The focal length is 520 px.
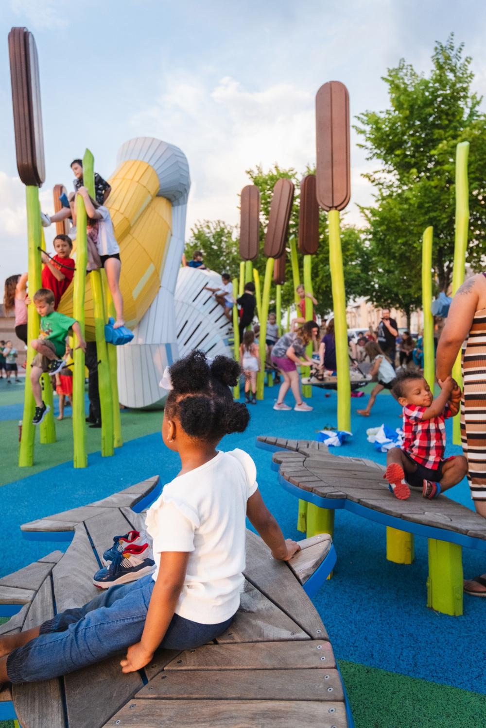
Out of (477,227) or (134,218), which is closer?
(134,218)

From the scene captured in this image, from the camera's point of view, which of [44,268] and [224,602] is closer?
[224,602]

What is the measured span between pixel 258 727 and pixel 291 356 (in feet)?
24.4

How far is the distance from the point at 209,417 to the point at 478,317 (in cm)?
180

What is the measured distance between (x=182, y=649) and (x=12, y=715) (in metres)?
0.45

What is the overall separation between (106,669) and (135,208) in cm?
720

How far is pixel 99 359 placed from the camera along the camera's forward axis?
6.08m

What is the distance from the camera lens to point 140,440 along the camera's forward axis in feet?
22.8

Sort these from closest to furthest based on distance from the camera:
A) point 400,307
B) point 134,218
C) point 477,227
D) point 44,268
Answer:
point 44,268, point 134,218, point 477,227, point 400,307

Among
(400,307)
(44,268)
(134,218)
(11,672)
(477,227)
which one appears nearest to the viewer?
(11,672)

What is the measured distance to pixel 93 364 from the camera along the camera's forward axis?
25.1 feet

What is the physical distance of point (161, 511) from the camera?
139cm

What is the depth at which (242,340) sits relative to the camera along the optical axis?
35.4 feet

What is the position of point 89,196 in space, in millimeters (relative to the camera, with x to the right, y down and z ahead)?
(-1731, -1890, 5871)

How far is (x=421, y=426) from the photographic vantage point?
2.96m

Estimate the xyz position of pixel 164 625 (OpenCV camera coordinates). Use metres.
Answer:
(-0.21, 0.69, 1.37)

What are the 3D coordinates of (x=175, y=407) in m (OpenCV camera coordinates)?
(-0.20, 0.13, 1.52)

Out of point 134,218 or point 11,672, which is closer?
point 11,672

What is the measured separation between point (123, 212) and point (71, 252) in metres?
1.23

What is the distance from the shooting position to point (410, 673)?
2.08 metres

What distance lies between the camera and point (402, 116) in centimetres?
1781

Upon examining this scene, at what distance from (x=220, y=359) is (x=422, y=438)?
1.80 m

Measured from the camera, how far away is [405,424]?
9.93 ft
